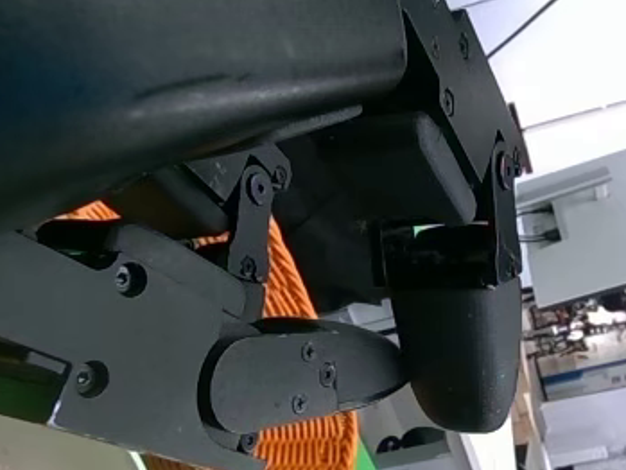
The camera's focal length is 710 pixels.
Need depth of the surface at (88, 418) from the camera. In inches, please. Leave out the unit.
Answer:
3.4
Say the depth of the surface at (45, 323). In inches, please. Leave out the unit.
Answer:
3.1
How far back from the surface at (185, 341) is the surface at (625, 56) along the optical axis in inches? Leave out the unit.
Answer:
65.8
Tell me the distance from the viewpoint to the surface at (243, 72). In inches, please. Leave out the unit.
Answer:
2.7
